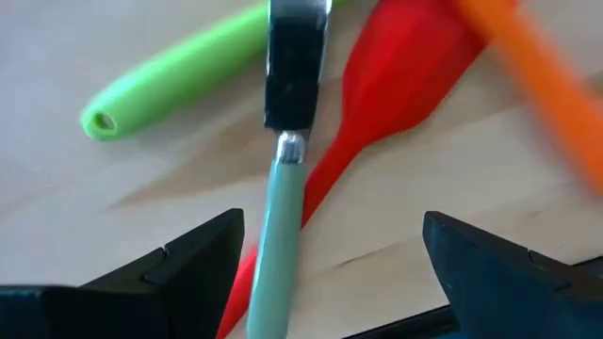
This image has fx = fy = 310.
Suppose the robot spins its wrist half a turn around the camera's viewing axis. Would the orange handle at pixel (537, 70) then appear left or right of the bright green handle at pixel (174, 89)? Left.
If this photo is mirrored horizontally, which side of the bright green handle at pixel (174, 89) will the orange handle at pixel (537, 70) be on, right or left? Left.
